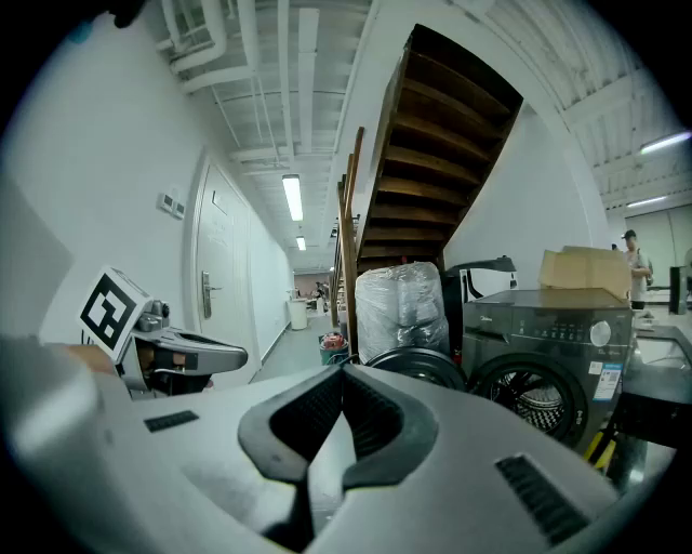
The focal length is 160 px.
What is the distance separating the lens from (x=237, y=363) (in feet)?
0.488

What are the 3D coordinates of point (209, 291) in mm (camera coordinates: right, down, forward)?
(-992, 65, 982)

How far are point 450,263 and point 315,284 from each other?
10.503 feet

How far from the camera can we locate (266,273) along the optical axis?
2.506 meters

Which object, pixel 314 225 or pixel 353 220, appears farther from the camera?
pixel 314 225

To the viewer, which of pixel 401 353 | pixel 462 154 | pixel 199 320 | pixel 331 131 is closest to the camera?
pixel 401 353

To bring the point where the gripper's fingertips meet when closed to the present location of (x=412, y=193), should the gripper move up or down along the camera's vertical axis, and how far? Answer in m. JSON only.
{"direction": "up", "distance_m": 0.883}

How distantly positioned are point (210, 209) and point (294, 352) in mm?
2159

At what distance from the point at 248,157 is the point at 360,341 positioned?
208.4 centimetres

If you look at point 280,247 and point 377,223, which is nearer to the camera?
point 377,223

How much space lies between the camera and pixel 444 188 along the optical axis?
1.437m

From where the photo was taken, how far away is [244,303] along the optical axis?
1.614 m

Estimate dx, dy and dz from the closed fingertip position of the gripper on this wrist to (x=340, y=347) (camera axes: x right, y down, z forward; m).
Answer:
(-0.051, 0.614, 1.492)

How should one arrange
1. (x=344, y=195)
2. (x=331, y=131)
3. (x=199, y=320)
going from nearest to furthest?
(x=199, y=320) < (x=331, y=131) < (x=344, y=195)

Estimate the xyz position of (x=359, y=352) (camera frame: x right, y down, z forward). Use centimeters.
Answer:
(13.0, 66.0, 147.2)

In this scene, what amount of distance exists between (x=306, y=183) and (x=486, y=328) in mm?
2578

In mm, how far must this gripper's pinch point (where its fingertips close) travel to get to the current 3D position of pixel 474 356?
695

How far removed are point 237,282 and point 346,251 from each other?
48.71 inches

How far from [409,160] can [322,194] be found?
5.613 ft

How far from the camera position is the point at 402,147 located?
1086mm

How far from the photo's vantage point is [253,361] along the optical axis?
5.284 feet

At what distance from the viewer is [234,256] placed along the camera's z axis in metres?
1.426

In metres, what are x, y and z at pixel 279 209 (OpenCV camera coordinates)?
(-1.237, -1.367, 2.772)

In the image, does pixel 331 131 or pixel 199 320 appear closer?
pixel 199 320

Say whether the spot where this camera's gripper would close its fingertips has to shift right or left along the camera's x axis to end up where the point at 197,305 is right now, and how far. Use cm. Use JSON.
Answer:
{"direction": "left", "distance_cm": 95.9}

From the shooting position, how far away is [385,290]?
3.553 ft

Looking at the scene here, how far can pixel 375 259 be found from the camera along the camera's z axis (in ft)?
6.717
